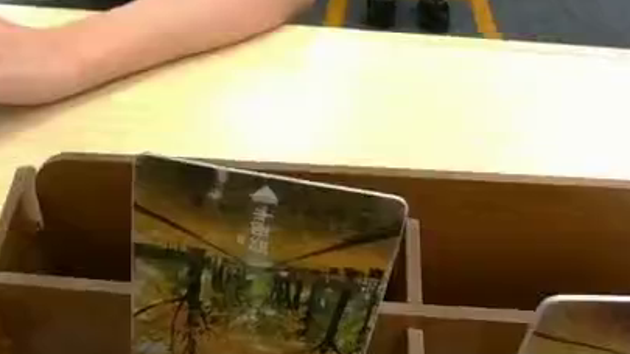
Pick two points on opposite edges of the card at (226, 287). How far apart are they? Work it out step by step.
Actual size ≈ 5.4 cm
Opposite edges: (130, 271), (376, 314)
Apparent size = √((376 - 130)² + (314 - 271)²) = 250 px
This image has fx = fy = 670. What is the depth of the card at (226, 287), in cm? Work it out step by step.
Distance from the camera = focal length · actual size / apparent size = 670 · 5.4 / 250 = 14.5 cm
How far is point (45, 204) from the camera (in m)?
0.175
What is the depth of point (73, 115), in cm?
43.8
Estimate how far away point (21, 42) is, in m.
0.431
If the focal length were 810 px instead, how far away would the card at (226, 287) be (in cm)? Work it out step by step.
Distance from the camera = focal length · actual size / apparent size = 810 · 5.4 / 250 = 17.5 cm
